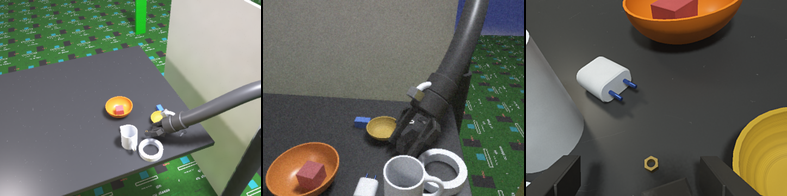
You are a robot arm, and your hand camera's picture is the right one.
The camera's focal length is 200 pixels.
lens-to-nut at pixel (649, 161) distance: 0.146 m
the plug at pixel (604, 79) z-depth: 0.184 m
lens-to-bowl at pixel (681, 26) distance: 0.192 m
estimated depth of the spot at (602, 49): 0.265 m
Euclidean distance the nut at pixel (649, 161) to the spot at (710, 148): 0.046 m
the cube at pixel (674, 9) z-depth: 0.216 m
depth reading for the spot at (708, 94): 0.186 m
